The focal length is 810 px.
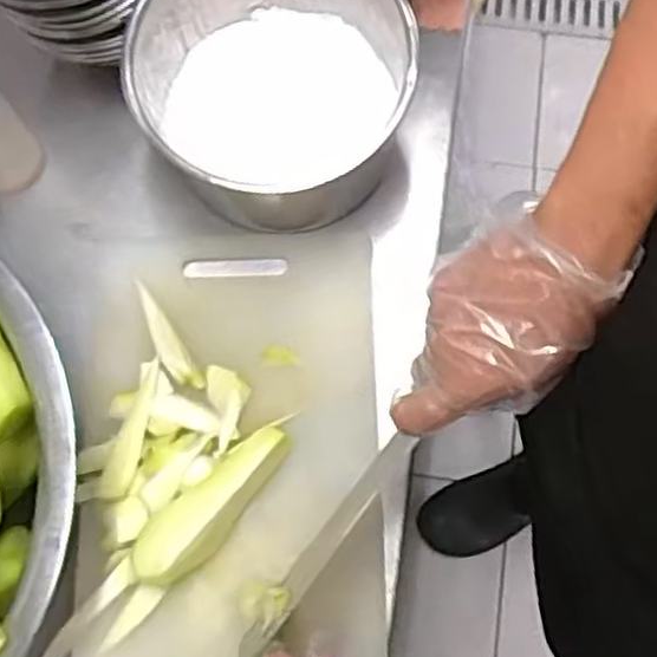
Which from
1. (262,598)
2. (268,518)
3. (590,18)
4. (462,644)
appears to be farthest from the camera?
(590,18)

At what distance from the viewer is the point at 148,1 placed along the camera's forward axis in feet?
1.81

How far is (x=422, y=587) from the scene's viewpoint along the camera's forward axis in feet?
4.59

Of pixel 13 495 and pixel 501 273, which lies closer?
pixel 501 273

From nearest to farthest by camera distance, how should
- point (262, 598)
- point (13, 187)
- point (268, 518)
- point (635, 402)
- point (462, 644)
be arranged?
point (635, 402) < point (262, 598) < point (268, 518) < point (13, 187) < point (462, 644)

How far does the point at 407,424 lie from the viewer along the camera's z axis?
1.471 feet

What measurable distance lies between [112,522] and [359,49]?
0.40 m

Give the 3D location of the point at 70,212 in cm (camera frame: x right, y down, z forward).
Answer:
(-20.6, -9.4, 65.3)

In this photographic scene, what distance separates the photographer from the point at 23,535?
528 mm

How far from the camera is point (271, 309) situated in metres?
0.61

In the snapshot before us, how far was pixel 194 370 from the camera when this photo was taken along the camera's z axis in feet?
1.95

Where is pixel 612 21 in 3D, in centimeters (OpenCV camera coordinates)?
(63.6, -68.7, 176.8)

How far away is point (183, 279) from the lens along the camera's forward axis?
24.51 inches

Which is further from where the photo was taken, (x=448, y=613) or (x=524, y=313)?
(x=448, y=613)

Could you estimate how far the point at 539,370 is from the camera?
1.373 ft

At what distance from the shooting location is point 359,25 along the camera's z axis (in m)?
0.62

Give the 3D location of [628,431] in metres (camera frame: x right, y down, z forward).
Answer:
(0.152, 0.052, 0.409)

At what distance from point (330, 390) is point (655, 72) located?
0.31 m

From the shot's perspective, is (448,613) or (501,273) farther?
(448,613)

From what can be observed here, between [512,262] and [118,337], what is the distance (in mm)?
324

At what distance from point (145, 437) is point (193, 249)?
149 mm

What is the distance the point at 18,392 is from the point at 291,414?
0.19 m

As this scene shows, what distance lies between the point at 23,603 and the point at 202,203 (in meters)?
0.32
